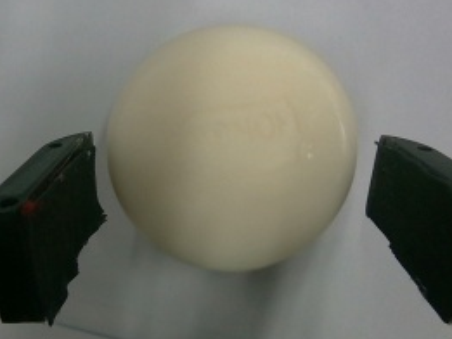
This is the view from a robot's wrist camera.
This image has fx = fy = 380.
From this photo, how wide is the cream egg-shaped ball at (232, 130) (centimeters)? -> Approx. 6.2 centimeters.
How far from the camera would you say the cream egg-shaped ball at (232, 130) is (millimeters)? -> Approx. 91 millimeters.
